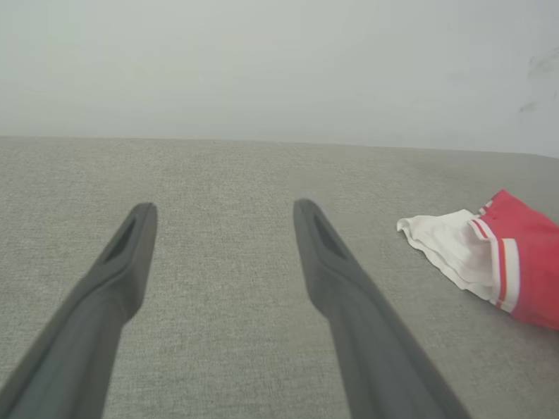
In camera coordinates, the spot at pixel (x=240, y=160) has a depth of 407 mm.
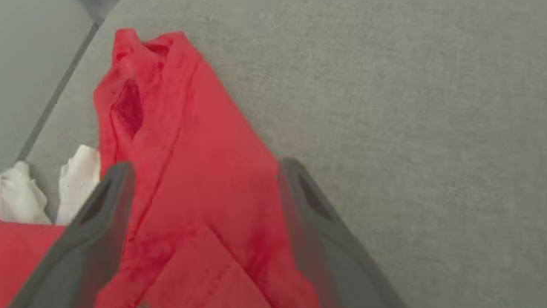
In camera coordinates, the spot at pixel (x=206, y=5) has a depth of 265 mm.
